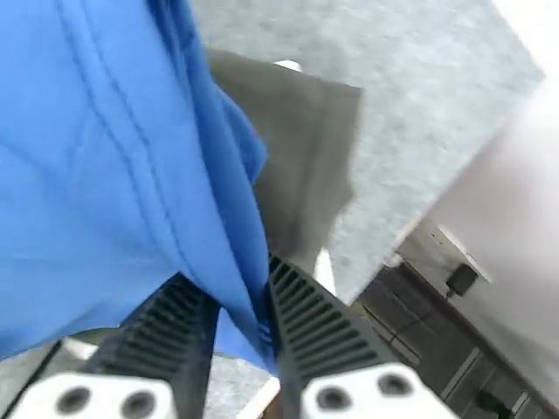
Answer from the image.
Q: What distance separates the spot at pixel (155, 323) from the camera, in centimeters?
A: 9.4 cm
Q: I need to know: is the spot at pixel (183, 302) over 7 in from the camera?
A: nope
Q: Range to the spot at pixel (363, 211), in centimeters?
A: 26.5 cm
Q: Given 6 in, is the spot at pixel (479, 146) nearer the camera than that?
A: nope
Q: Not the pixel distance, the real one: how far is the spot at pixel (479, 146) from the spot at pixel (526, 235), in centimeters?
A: 32.4 cm
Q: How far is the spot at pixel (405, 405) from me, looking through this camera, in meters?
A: 0.071 m
